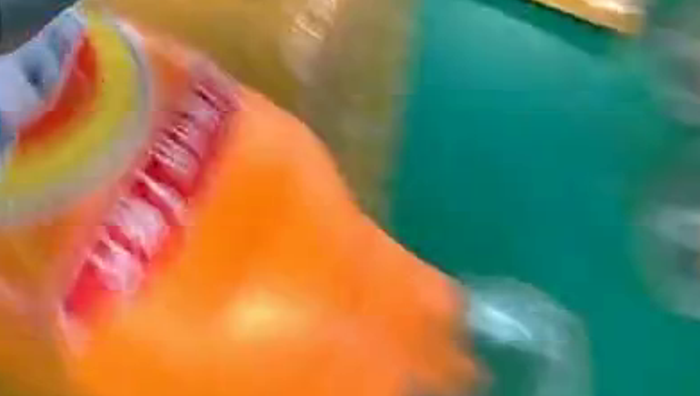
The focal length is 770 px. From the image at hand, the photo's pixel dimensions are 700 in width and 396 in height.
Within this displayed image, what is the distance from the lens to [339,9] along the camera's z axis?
0.244m

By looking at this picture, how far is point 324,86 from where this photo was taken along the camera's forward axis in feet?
0.743

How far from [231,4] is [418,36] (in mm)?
64

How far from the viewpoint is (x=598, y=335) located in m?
0.231

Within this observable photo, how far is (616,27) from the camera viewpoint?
0.983 ft

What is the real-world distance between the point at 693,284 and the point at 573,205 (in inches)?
1.74

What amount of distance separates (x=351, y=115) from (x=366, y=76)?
0.055 feet

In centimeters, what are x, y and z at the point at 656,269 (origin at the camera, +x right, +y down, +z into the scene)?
(9.4, 2.2, 25.4)

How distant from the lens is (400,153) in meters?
0.228

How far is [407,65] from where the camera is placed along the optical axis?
246 millimetres

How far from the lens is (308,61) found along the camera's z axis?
0.228m

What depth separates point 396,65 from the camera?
244 mm

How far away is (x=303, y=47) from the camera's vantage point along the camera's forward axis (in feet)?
0.752

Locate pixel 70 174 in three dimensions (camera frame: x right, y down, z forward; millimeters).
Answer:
(-45, -4, 119)

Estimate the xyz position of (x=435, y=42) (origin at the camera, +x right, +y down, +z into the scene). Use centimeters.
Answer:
(2.7, -5.1, 25.7)

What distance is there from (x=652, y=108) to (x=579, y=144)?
4.4 cm
